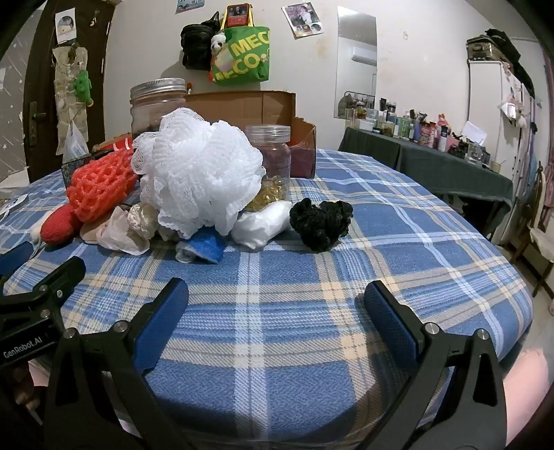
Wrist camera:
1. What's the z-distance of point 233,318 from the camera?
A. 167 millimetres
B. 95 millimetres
B
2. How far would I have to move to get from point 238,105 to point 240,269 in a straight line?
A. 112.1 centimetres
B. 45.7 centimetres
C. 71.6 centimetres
B
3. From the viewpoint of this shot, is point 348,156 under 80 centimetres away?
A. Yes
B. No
A
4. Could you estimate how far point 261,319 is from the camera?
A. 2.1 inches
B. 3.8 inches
B
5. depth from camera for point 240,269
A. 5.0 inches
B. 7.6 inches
A
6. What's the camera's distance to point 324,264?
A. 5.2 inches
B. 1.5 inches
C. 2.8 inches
A
